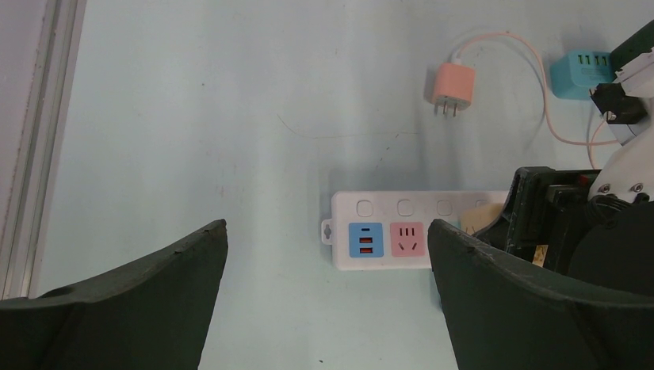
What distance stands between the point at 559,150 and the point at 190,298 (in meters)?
0.447

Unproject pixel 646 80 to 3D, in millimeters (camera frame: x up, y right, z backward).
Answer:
(54, 164, -172)

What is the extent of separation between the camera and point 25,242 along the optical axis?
1.117ft

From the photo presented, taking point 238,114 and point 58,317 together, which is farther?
point 238,114

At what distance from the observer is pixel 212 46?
40.3 cm

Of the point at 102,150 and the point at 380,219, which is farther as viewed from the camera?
the point at 102,150

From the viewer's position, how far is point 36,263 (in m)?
0.336

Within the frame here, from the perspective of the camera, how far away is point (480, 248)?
0.345 feet

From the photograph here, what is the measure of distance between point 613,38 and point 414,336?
0.471 meters

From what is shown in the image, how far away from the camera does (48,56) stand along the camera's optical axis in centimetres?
38.9

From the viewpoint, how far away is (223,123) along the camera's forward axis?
0.382 metres

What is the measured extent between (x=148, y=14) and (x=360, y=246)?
367 mm

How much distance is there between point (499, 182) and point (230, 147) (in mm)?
310

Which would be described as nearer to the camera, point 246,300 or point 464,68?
point 246,300

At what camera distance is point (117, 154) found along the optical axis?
0.366m

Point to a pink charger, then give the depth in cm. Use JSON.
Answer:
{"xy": [450, 87], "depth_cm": 38.5}

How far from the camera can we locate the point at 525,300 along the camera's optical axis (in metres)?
0.075

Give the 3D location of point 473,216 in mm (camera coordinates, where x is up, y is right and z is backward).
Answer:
(-31, 146, -336)
